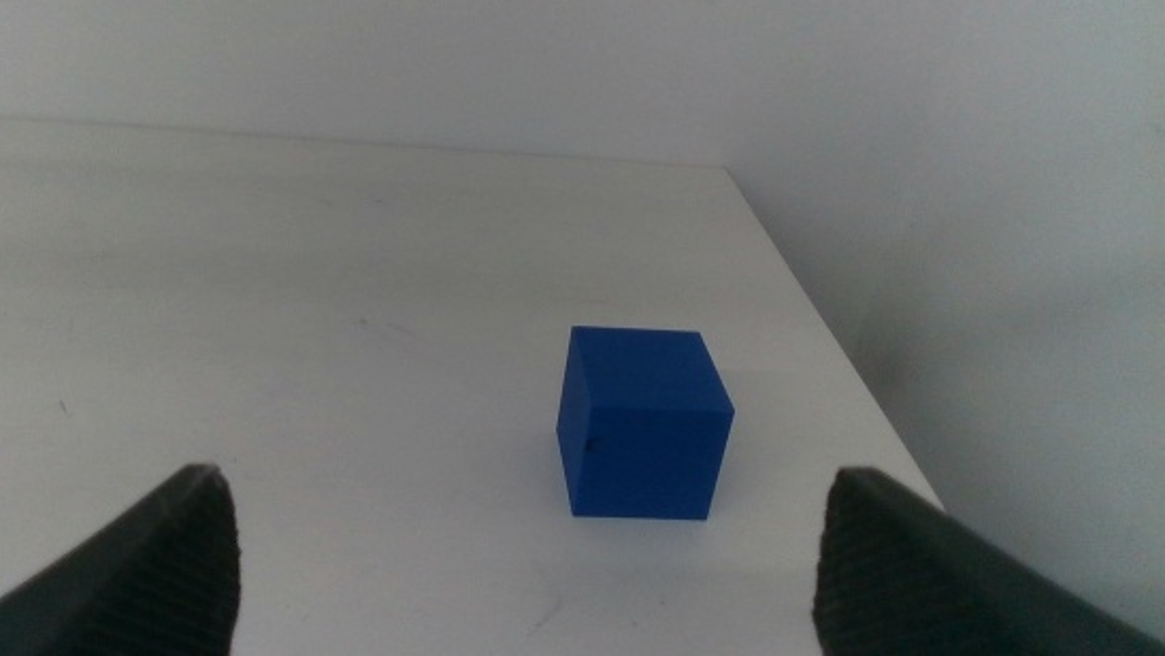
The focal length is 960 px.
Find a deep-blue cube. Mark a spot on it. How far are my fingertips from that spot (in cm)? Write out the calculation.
Where the fingertips would meet: at (528, 537), depth: about 11.9 cm
Deep-blue cube: at (646, 412), depth: about 32.1 cm
Forward = object depth - fingertip depth = 32.1 - 11.9 = 20.2 cm
Right of the fingertips: about 5.2 cm
Down from the fingertips: about 1.3 cm
Straight-line distance = sqrt(forward^2 + right^2 + down^2) = sqrt(20.2^2 + 5.2^2 + 1.3^2) = 20.9 cm
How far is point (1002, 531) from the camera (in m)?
0.533
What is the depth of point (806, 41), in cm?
61.4
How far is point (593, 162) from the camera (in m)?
0.648
